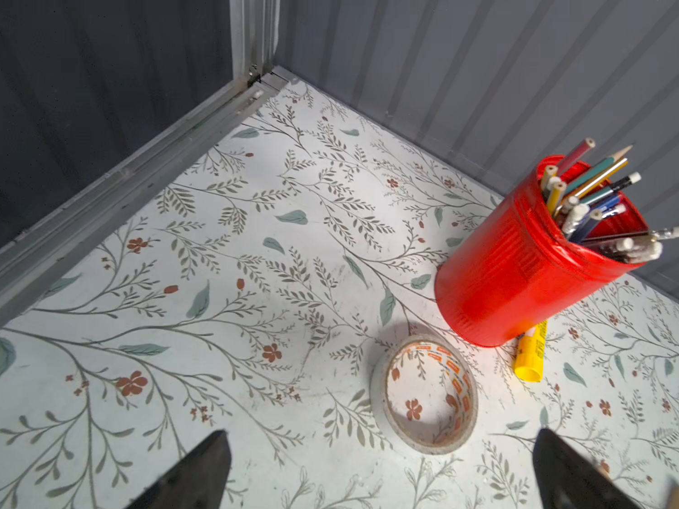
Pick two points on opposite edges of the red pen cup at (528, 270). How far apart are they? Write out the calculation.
Actual span ≈ 9.4 cm
Edges: (488, 216), (558, 311)
Span in the image = √((558 - 488)² + (311 - 216)²) = 118 px
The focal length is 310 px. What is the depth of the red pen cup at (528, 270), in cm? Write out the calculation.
Depth = focal length × actual span / span in the image = 310 × 9.4 / 118 = 24.7 cm
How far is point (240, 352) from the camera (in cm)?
24.1
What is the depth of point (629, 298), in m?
0.460
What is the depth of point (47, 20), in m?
0.225
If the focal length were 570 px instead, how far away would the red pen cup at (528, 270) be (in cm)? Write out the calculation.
Depth = focal length × actual span / span in the image = 570 × 9.4 / 118 = 45.4 cm
